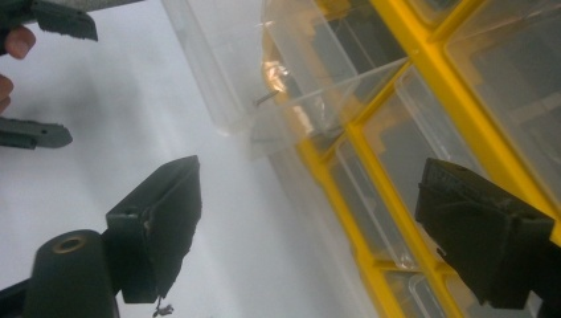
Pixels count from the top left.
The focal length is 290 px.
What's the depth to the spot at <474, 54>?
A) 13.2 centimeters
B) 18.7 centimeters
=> A
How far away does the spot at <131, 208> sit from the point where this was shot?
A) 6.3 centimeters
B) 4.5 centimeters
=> A
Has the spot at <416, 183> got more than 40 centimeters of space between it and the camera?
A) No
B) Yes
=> A
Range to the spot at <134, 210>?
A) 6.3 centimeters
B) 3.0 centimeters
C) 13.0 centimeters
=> A
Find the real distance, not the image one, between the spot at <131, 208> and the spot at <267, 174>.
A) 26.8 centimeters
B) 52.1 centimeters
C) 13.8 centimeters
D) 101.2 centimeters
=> A
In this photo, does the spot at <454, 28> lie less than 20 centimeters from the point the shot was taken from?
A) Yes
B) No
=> A
